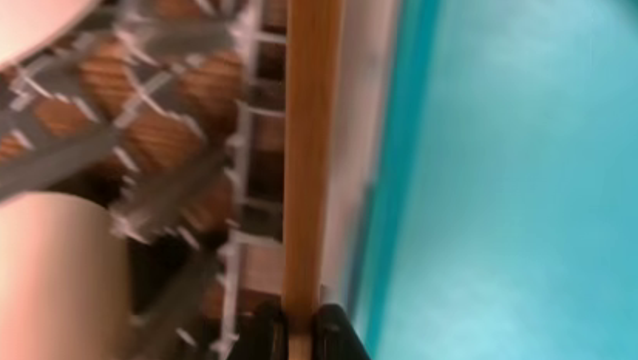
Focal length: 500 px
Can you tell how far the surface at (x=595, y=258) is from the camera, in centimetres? about 22.4 centimetres
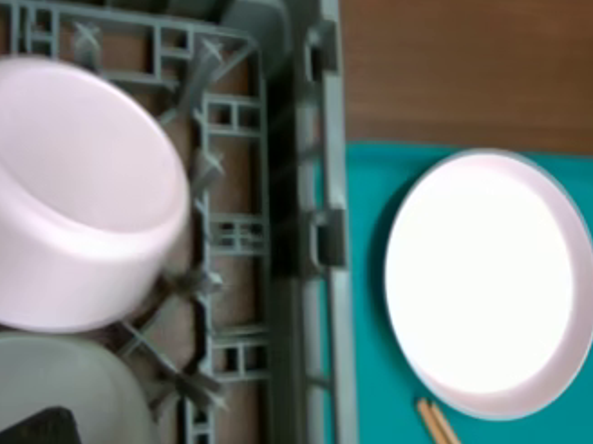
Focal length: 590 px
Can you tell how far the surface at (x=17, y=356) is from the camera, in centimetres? about 24.5 centimetres
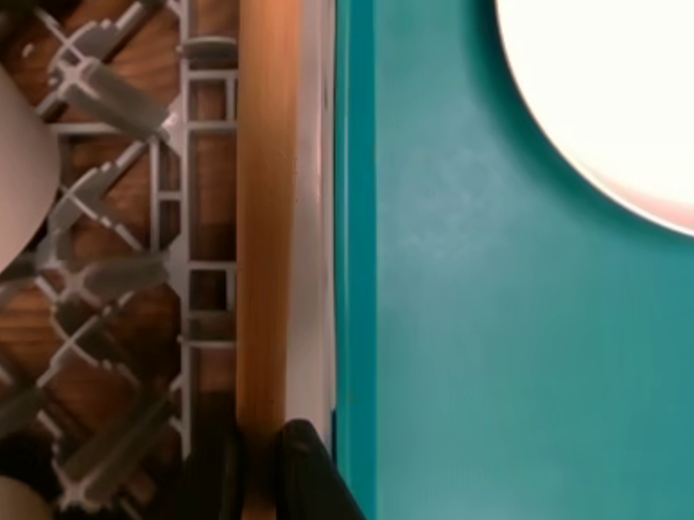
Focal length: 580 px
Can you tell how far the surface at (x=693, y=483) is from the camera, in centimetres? about 24.7 centimetres
